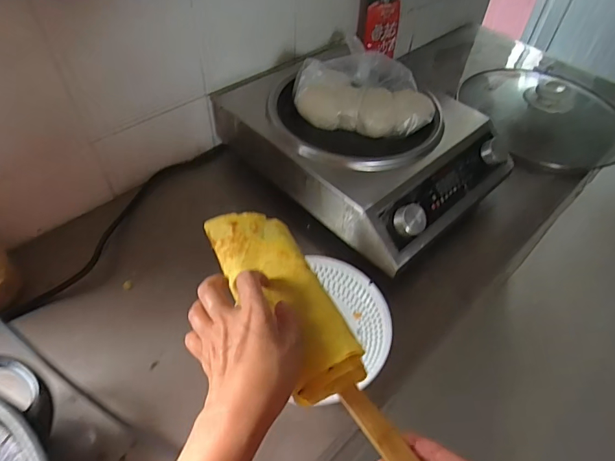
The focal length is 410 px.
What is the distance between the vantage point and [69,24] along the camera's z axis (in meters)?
0.49

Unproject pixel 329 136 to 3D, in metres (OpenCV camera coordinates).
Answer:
(0.036, -0.153, 0.671)

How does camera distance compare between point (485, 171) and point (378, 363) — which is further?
point (485, 171)

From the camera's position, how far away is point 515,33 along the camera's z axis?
80.77 inches

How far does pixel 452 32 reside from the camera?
3.662ft

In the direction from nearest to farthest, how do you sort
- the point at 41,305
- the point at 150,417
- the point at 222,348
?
the point at 222,348 < the point at 150,417 < the point at 41,305

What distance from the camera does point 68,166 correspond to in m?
0.60

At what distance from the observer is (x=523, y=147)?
2.964 feet

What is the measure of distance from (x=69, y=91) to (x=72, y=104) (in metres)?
0.02

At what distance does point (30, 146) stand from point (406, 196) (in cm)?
50.4

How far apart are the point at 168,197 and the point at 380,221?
0.36 meters

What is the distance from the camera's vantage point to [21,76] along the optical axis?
19.39 inches

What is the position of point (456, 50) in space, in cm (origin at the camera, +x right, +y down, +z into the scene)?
(39.1, -47.1, 108.4)

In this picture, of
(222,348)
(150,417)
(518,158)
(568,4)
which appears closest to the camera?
(222,348)

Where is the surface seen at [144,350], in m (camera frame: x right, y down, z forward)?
(-0.204, 0.151, 0.519)

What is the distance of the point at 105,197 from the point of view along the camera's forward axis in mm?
665

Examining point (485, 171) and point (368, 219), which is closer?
point (368, 219)

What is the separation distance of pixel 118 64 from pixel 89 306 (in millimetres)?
334

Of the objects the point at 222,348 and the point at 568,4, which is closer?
the point at 222,348

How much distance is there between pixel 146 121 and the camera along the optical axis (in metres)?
0.65

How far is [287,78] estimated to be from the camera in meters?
0.71

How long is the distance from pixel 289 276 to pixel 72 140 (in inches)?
15.66

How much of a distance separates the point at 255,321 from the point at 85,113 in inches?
17.00
